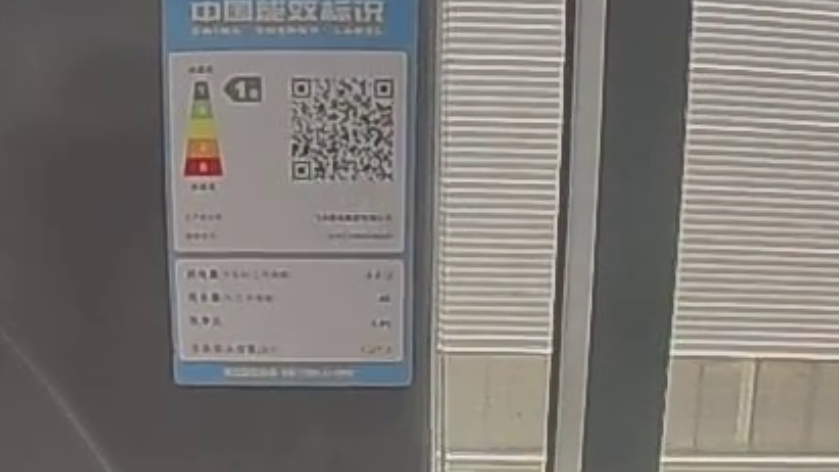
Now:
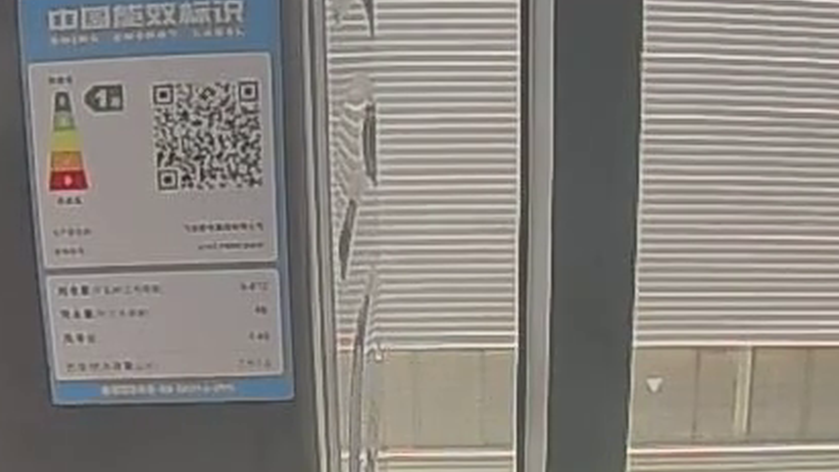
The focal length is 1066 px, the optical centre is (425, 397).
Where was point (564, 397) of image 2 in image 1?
[600, 402]
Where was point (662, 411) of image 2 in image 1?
[691, 416]
